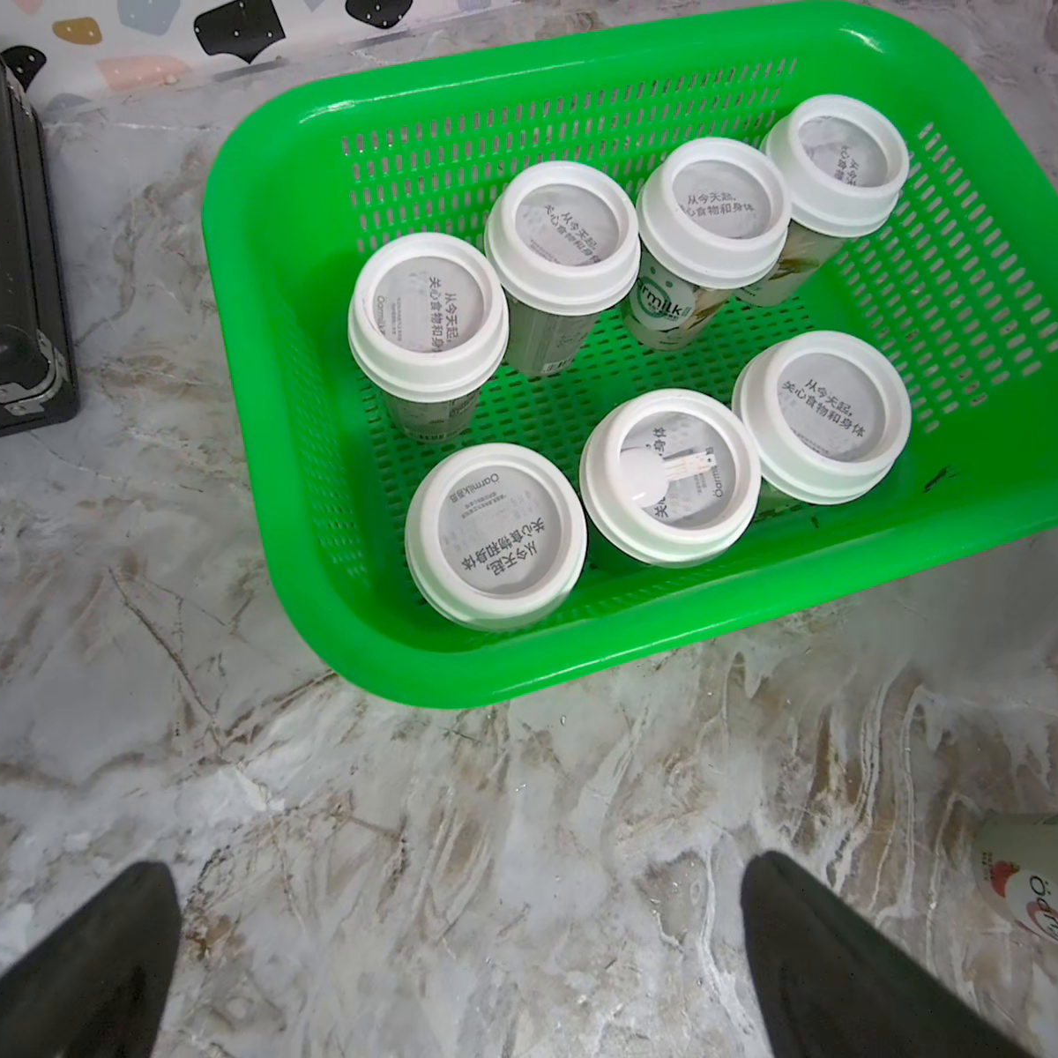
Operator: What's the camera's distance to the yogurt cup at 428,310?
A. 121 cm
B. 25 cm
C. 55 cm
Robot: B
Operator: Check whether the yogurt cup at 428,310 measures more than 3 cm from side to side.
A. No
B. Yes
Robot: B
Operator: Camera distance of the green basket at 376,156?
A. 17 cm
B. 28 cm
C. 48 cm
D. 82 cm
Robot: B
